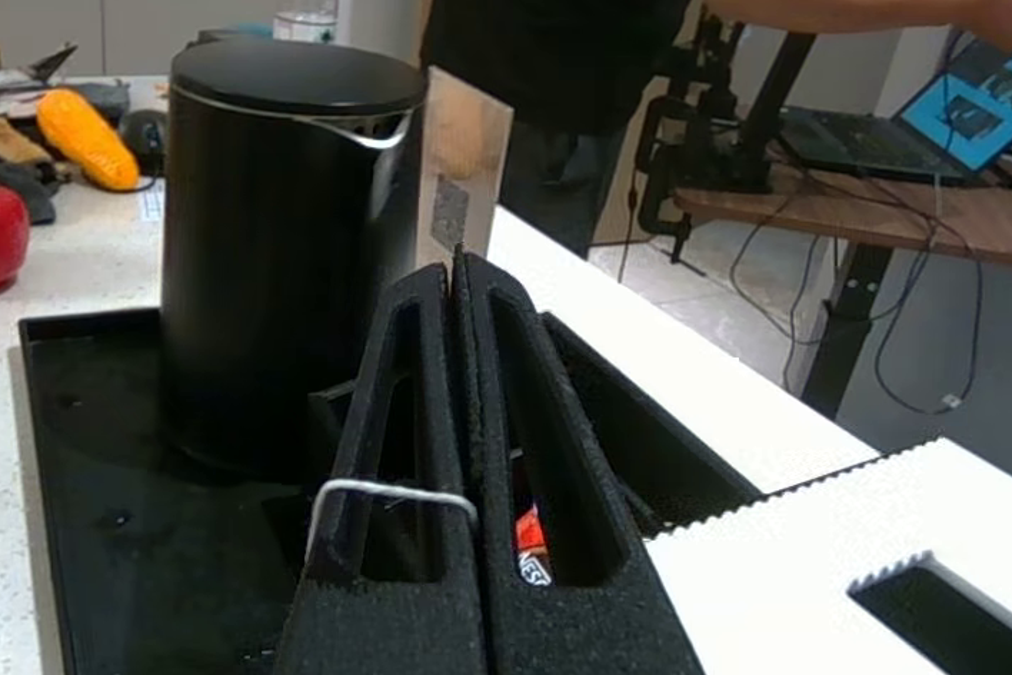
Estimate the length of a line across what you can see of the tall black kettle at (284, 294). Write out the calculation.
True size ≈ 20.9 cm
Opposite edges: (274, 477), (299, 43)
Size in the image = √((299 - 274)² + (477 - 43)²) = 435 px
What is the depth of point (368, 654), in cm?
7.1
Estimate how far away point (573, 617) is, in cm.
7.5
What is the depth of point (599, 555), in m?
0.085
